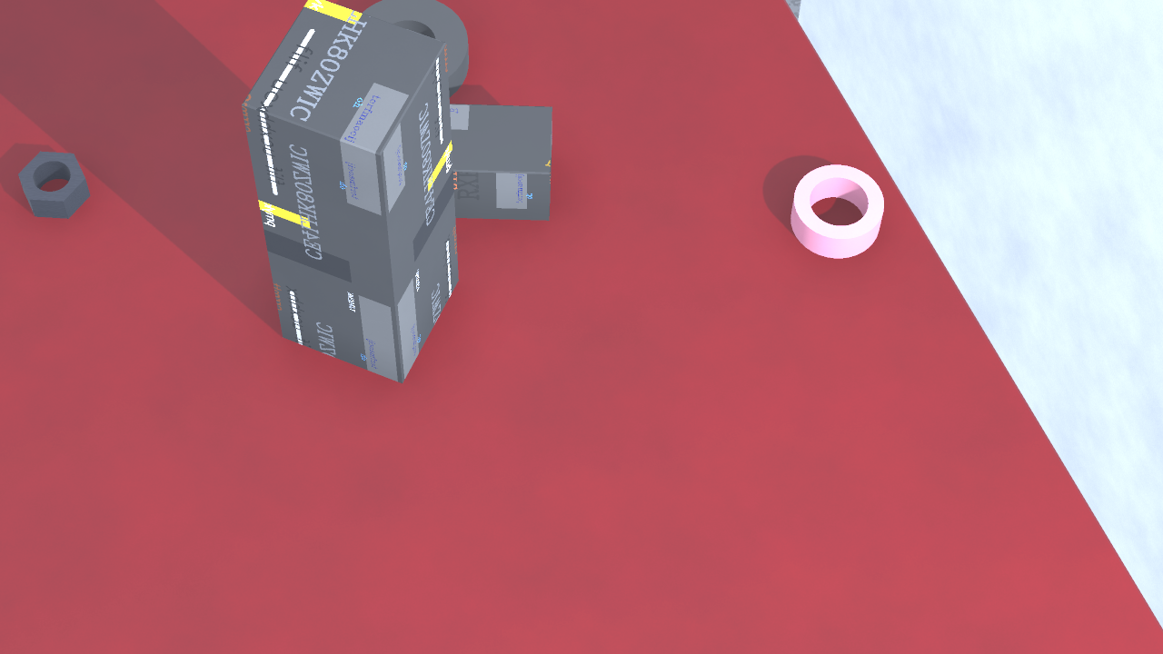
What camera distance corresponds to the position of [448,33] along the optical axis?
131.7cm

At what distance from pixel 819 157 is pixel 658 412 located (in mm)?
190

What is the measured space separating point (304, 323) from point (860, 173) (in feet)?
1.035

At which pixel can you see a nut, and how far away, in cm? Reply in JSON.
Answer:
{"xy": [48, 172], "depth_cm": 127.6}

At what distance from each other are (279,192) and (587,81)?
0.899 feet

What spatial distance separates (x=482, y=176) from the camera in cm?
123.9

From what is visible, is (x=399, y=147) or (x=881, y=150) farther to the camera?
(x=881, y=150)

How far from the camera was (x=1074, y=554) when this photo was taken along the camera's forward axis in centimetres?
117.4

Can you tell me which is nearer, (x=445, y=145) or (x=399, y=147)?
(x=399, y=147)

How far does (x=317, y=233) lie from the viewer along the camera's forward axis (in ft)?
3.690

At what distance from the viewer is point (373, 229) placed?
3.605 ft

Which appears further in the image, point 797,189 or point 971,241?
point 971,241

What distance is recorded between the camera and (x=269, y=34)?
133.8 cm

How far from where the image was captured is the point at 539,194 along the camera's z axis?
1.252 metres

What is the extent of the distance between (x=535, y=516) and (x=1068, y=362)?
1.519 ft

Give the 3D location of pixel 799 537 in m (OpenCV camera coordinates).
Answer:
(0.110, 0.107, 1.176)

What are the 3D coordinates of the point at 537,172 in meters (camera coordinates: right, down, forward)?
(-0.023, -0.083, 1.236)

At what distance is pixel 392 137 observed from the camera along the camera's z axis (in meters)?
1.049
